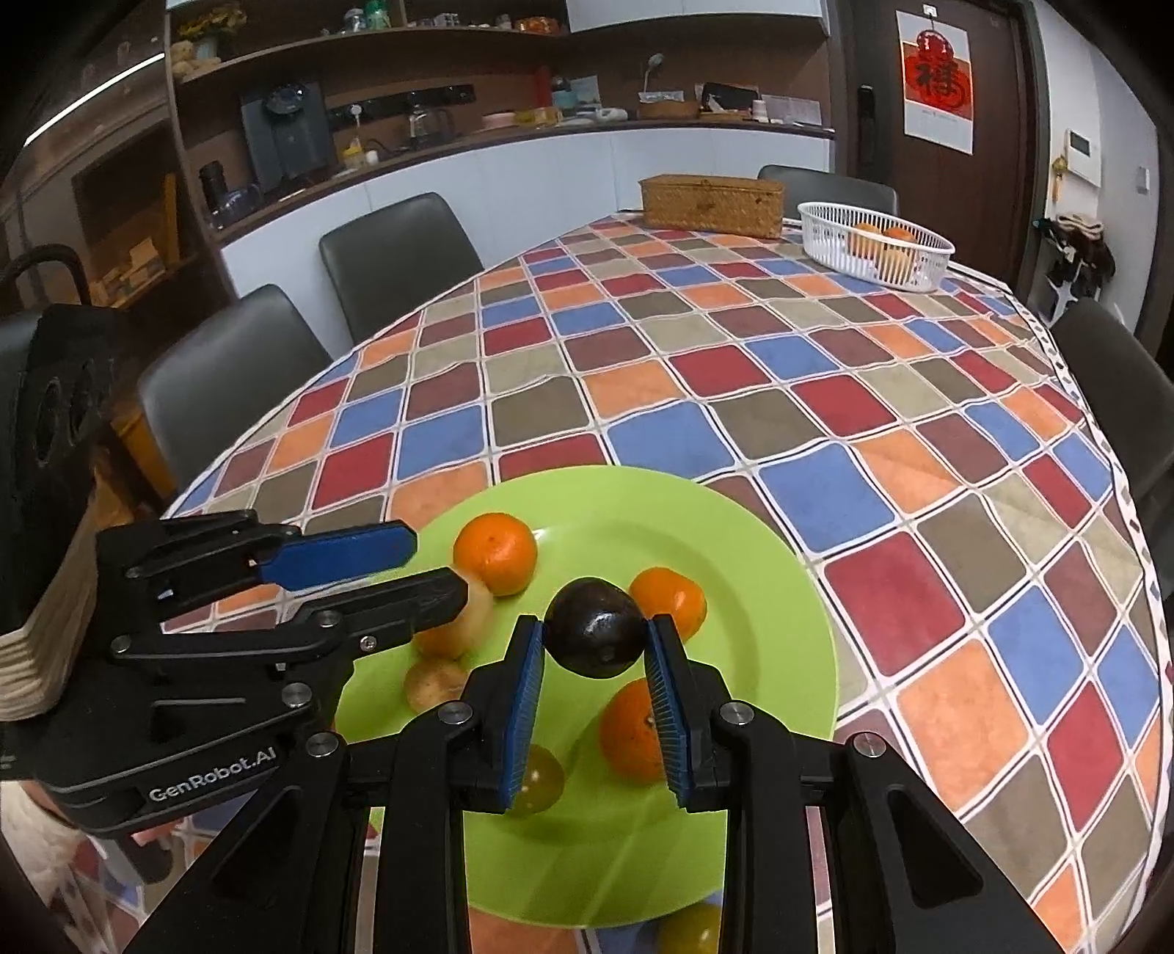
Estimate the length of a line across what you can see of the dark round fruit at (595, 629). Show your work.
Real span ≈ 2.7 cm
Endpoints: (574, 673), (617, 586)
Span in pixels = √((617 − 574)² + (673 − 586)²) = 97 px
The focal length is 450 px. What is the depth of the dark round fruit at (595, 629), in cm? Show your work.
Depth = focal length × real span ÷ span in pixels = 450 × 2.7 ÷ 97 = 12.5 cm
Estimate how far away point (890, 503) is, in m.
0.231
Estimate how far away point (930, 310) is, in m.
0.423
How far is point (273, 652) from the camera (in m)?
0.080
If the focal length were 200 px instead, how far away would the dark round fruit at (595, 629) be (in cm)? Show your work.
Depth = focal length × real span ÷ span in pixels = 200 × 2.7 ÷ 97 = 5.6 cm
